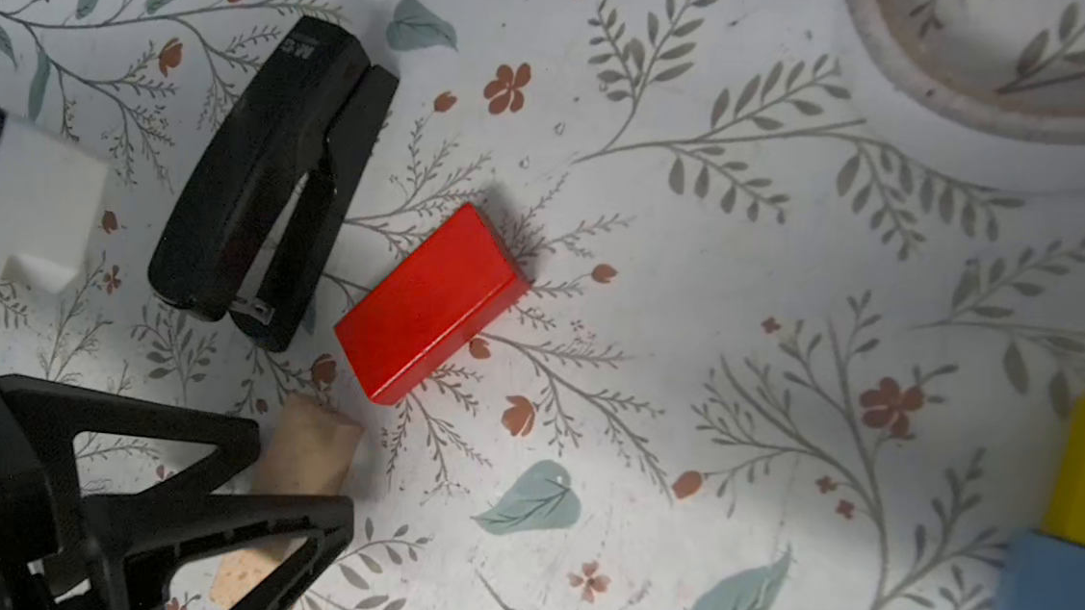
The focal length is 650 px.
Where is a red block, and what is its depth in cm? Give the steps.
Position in the image: (458, 281)
Edges: (354, 371), (499, 244)
Apparent span = √((499 − 354)² + (371 − 244)²) = 193 px
Physical span ≈ 6.0 cm
Distance from the camera = focal length × physical span ÷ apparent span = 650 × 6.0 ÷ 193 = 20.2 cm
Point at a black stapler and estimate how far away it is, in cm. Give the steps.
Position in the image: (297, 133)
Edges: (211, 319), (346, 30)
Apparent span = √((346 − 211)² + (319 − 30)²) = 319 px
Physical span ≈ 9.7 cm
Distance from the camera = focal length × physical span ÷ apparent span = 650 × 9.7 ÷ 319 = 19.8 cm
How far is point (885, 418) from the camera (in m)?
0.159
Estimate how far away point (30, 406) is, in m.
0.171
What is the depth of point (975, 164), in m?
0.147
